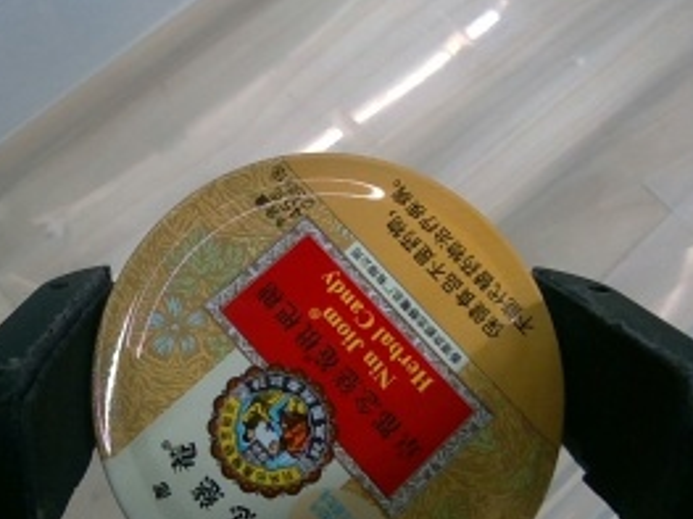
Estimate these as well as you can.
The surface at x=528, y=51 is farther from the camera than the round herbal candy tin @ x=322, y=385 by 16.9 cm.
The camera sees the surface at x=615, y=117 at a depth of 24.6 cm.
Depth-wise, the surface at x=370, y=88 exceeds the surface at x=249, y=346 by 15.6 cm.
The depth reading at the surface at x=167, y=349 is 7.6 cm.
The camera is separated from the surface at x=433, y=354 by 8.2 cm.
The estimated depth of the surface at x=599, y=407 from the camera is 8.7 cm.
